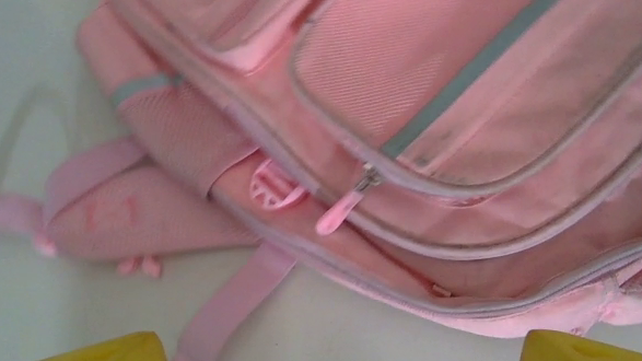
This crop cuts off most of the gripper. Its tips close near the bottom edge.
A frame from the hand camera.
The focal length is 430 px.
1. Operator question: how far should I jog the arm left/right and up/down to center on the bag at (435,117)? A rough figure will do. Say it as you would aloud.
Five centimetres right, then two centimetres up
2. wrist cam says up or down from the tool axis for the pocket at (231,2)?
Up
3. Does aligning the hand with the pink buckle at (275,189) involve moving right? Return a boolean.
False
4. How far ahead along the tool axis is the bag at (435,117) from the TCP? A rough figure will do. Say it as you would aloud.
Thirteen centimetres
